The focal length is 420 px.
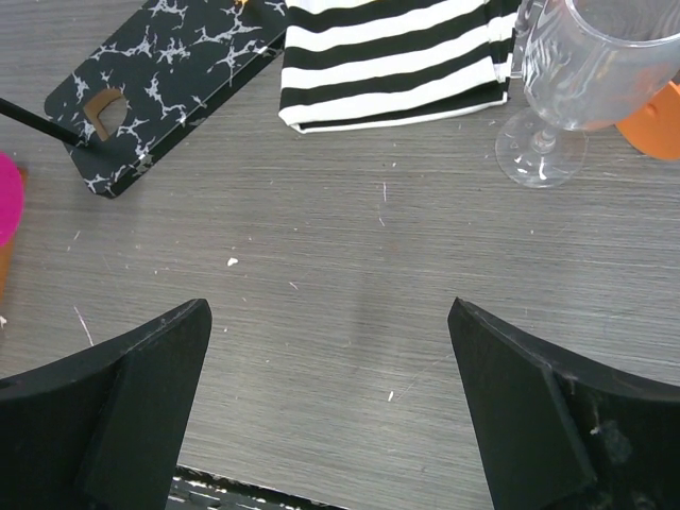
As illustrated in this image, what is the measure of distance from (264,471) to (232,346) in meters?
0.110

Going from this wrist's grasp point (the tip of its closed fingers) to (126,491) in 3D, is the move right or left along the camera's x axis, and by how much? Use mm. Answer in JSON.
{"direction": "left", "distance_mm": 44}

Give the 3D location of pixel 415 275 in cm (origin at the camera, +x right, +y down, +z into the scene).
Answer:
(6.7, 1.3, 34.5)

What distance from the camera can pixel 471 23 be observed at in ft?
1.124

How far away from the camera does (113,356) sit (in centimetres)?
9.1

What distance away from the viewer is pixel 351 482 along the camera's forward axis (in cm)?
33.8

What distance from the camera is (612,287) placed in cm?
30.8

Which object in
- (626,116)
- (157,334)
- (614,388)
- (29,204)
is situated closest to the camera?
(614,388)

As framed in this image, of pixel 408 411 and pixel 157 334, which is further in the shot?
pixel 408 411

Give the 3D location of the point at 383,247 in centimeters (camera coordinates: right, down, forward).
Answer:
(4.1, -1.1, 35.5)

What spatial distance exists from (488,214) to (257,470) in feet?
0.955

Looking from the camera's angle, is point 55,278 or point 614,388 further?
point 55,278

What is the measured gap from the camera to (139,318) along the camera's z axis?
0.405 meters

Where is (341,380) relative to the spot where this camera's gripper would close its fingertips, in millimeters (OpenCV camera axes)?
(8, 84, 200)

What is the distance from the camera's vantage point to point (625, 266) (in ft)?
1.011

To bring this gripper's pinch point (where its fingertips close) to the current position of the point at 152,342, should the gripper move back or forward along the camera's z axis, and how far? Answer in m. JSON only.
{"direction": "back", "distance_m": 0.046}

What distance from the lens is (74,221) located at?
0.438 meters

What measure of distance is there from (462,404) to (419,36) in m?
0.310

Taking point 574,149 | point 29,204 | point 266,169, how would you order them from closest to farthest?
point 574,149 < point 266,169 < point 29,204

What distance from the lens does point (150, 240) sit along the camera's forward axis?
412 mm

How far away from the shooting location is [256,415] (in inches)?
14.34

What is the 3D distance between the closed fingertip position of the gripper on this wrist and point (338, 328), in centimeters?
21.0

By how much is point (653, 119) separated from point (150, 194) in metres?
0.426

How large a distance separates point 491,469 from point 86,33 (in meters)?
0.570

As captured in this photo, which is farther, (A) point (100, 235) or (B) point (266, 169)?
(A) point (100, 235)

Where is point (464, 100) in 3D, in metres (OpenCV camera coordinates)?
(0.106, -0.130, 0.338)

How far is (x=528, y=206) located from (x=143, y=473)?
319 mm
